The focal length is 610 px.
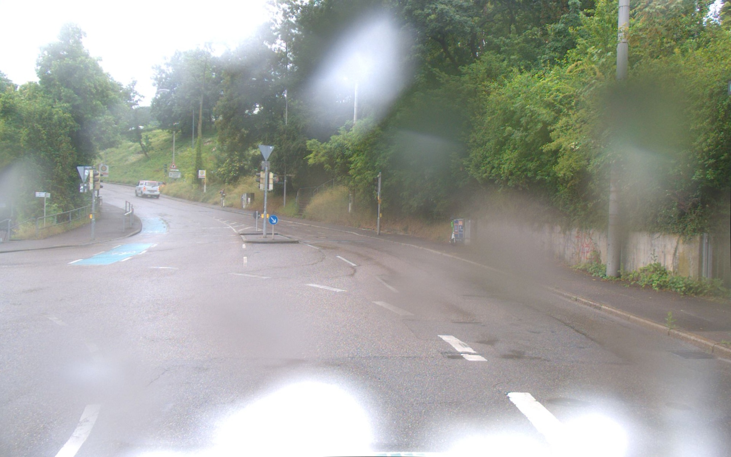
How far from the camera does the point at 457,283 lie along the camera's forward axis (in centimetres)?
1453

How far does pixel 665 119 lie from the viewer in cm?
1182

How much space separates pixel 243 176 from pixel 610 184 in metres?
55.9

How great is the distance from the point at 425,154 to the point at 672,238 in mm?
13235

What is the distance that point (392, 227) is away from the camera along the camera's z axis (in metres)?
36.3

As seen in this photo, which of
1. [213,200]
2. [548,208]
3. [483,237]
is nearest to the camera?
[548,208]

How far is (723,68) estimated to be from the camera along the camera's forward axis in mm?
11085

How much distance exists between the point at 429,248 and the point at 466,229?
9.74 feet

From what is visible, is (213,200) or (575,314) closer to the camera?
(575,314)

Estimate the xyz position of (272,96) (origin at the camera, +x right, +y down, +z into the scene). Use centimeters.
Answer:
(-878, -1080, 5439)

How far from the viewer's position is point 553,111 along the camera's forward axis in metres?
18.7

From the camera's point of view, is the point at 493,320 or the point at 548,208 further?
the point at 548,208

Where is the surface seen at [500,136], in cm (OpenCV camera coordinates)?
(430, -278, 2043)

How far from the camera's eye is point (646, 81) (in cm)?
1295

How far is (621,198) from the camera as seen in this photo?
1522cm

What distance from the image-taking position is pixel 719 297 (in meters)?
11.7

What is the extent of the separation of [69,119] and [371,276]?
2622 centimetres

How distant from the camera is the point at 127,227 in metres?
34.5

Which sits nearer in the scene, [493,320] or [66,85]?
[493,320]

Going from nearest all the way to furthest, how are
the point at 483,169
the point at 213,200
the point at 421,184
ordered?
the point at 483,169, the point at 421,184, the point at 213,200

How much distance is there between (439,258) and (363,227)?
58.1 ft

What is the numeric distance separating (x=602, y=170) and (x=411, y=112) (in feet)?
41.0

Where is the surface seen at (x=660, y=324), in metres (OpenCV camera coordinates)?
(4.37, 1.44, 9.29)
